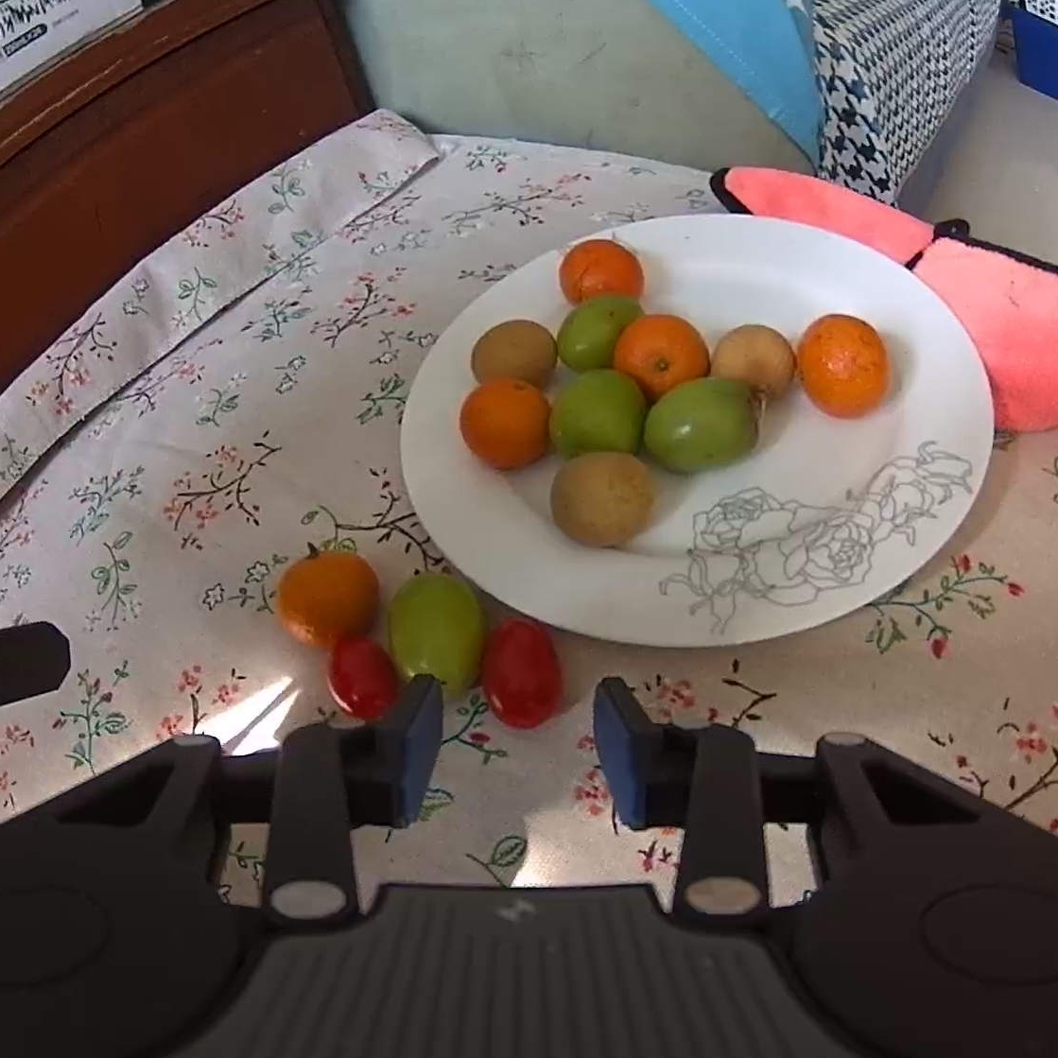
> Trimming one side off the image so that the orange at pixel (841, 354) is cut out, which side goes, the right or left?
right
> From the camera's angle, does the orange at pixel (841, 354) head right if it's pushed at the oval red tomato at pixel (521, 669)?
no
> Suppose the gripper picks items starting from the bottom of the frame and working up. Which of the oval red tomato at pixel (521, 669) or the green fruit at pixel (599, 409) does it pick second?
the green fruit
